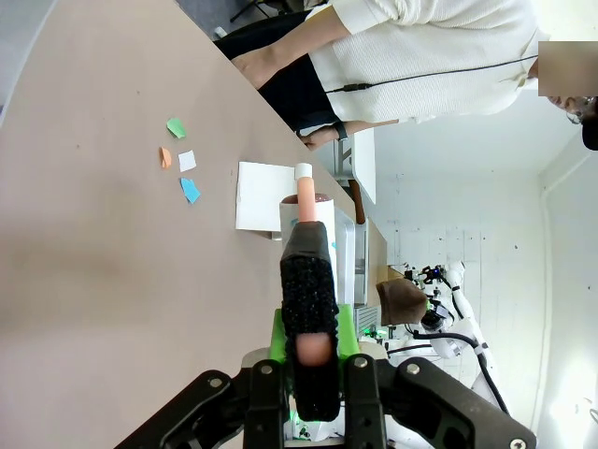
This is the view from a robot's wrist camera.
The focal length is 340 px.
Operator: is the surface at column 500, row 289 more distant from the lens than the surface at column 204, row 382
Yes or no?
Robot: yes
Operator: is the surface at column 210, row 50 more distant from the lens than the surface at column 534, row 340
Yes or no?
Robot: no
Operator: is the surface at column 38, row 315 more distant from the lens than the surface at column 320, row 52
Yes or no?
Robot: no
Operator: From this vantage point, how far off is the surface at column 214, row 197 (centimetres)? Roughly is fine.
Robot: 43
